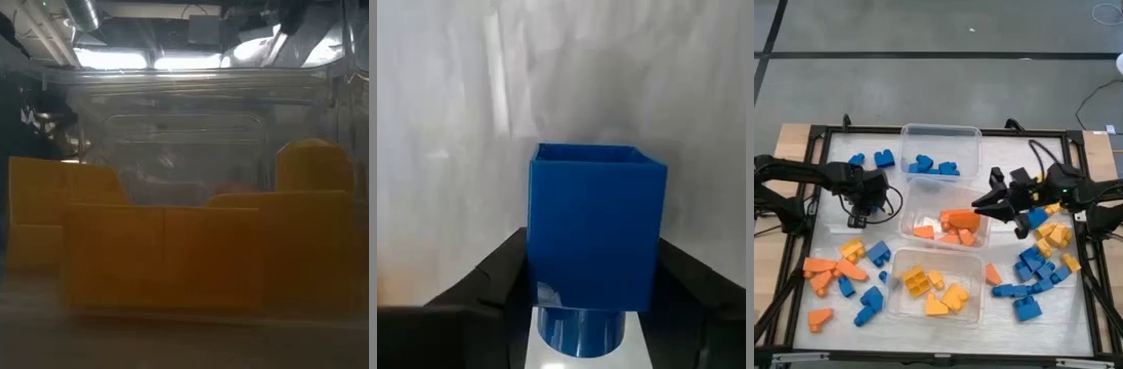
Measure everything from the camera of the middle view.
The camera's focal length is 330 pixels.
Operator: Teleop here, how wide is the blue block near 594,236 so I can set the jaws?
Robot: around 2.9 cm
